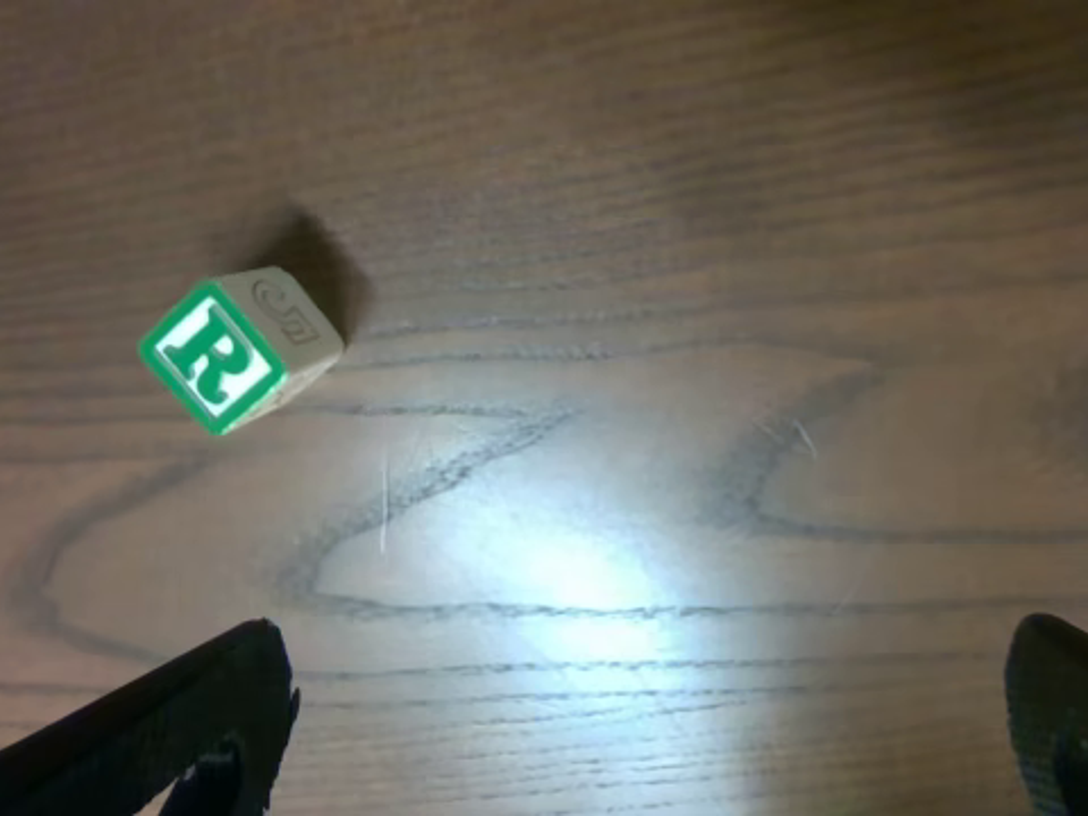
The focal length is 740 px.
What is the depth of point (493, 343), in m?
0.201
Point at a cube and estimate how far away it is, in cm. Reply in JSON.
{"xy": [243, 343], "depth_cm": 17.6}
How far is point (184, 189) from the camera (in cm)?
19.8
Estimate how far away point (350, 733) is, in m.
0.243
